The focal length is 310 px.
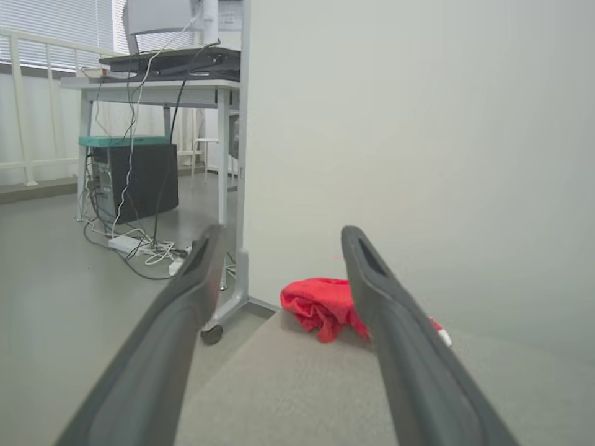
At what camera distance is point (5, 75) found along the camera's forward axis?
6.796 feet

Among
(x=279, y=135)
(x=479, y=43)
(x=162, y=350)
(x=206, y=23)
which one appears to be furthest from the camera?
(x=206, y=23)

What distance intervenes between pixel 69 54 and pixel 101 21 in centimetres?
39.2

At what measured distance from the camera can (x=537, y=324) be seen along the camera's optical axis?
669mm

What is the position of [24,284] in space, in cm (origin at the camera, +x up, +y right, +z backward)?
(-26.9, -119.8, -129.0)

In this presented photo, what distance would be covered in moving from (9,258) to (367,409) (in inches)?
76.30

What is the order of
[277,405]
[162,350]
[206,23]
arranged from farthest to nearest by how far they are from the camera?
[206,23] → [277,405] → [162,350]

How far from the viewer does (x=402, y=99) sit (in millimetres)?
675

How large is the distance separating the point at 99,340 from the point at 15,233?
1.34m

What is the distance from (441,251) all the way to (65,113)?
9.875ft

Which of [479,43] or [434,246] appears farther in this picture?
[434,246]

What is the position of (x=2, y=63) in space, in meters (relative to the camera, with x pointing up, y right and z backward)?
(1.154, -2.138, -2.031)

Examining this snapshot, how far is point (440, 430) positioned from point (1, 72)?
3.16m

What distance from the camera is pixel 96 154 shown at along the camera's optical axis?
1720 mm

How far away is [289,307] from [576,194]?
1.974 feet

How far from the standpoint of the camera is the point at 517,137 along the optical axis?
23.71 inches

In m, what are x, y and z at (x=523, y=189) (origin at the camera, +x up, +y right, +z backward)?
(0.068, 0.464, -0.620)

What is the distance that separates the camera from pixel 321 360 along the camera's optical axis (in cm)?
39.0

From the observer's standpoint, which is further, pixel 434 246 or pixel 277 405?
pixel 434 246

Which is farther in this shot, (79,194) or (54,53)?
(54,53)

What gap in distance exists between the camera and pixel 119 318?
3.664ft

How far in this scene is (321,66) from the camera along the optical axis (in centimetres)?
73.3

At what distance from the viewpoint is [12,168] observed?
2252 millimetres
